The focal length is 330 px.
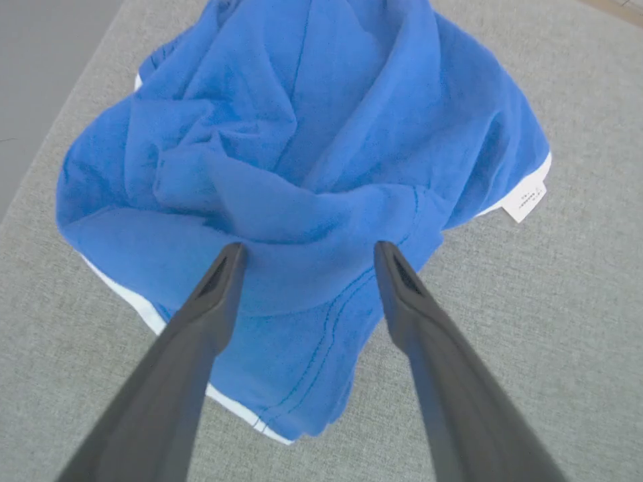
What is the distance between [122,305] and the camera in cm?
16.5

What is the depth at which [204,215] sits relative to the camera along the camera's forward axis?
0.447ft

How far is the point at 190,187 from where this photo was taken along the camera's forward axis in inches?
5.20

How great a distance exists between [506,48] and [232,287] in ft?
0.763

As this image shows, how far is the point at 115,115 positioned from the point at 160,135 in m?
0.031

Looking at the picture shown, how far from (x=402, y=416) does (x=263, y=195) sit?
0.423 ft

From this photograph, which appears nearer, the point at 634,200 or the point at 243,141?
the point at 243,141

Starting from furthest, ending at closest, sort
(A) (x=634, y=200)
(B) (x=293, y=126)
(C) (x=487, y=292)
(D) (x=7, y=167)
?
(D) (x=7, y=167) → (A) (x=634, y=200) → (C) (x=487, y=292) → (B) (x=293, y=126)

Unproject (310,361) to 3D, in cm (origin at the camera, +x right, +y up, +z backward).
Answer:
(-0.5, -4.8, -13.4)

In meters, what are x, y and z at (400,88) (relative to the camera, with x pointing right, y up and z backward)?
(0.036, 0.069, -0.148)

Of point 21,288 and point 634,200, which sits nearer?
point 21,288

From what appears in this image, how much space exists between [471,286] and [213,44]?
175 mm

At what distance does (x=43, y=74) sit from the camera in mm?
542

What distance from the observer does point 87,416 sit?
0.156m

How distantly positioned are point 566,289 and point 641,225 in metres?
0.066

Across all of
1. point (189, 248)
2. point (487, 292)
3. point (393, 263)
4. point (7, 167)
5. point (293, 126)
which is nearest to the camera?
point (393, 263)

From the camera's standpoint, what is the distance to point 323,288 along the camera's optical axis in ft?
0.415

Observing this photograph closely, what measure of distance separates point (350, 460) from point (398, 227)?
11.8cm

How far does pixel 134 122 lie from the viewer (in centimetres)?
13.8

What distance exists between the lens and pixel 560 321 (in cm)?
18.1

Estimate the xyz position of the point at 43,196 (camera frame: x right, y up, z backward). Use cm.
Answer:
(-16.5, 2.6, -17.7)

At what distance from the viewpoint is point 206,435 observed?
6.20 inches

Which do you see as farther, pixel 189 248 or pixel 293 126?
pixel 293 126
